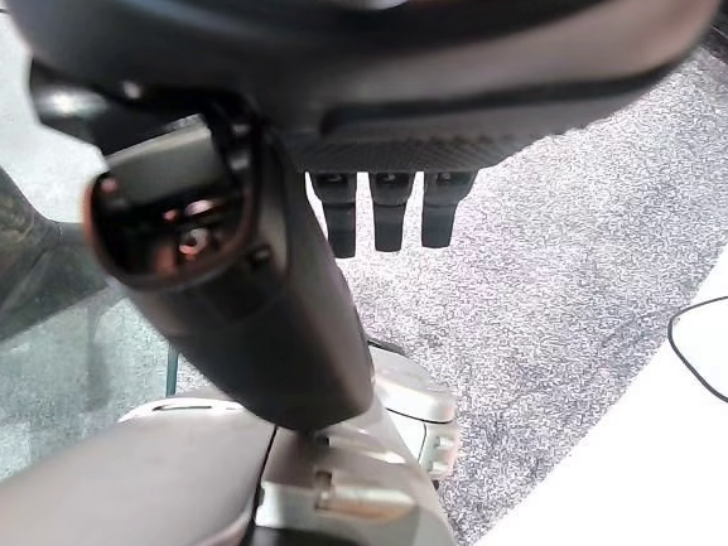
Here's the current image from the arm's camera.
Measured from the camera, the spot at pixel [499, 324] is 24 in away.
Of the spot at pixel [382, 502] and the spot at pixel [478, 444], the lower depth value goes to the spot at pixel [382, 502].
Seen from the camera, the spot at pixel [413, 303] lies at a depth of 24 in.
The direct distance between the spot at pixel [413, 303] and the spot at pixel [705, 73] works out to 26 in.
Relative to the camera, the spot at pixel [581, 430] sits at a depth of 23 in.
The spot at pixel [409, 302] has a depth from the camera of 24 in.
